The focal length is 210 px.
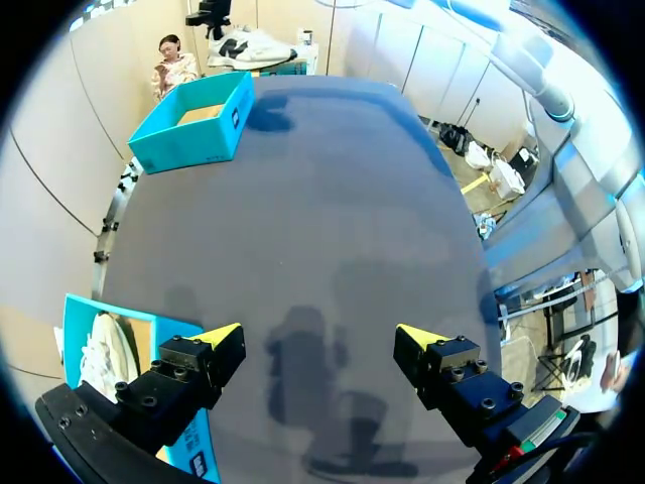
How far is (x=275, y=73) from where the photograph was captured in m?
1.350

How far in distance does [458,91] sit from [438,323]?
248.2cm

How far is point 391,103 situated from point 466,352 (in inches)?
37.12

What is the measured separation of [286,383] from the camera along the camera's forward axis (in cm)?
29.7

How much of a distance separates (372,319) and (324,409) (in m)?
0.184

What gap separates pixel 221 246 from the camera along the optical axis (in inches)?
15.39

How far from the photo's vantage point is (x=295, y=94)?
2.211 ft

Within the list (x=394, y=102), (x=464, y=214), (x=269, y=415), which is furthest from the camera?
(x=394, y=102)

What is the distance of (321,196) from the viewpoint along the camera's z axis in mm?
459

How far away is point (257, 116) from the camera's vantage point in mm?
589

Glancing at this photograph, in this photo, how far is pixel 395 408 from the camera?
283mm

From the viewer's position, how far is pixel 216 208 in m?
0.428

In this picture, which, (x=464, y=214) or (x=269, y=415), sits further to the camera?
(x=464, y=214)

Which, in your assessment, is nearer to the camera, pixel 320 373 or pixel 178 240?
pixel 320 373

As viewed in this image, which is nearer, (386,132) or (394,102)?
(386,132)

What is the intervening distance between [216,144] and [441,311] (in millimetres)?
631

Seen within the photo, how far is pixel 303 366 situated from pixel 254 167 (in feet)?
1.472

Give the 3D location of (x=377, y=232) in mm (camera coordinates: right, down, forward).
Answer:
(118, -30, 430)

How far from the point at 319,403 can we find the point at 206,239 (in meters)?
0.379

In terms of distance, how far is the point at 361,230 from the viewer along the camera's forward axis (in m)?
0.429

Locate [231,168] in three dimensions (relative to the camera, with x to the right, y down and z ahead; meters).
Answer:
(-0.225, -0.197, 0.479)

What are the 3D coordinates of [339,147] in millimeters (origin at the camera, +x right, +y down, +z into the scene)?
(51, -270, 536)

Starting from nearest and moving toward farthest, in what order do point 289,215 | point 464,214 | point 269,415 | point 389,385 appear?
point 269,415 → point 389,385 → point 289,215 → point 464,214
